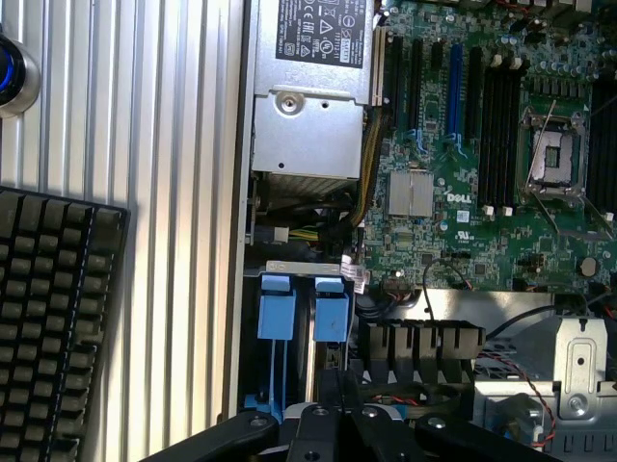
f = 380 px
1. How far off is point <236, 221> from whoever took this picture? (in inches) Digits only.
8.1
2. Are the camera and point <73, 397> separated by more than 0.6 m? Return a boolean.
false
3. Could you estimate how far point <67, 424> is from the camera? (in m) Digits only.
0.326
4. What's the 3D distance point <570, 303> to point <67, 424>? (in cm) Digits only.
50.4
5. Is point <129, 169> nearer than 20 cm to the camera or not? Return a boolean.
false
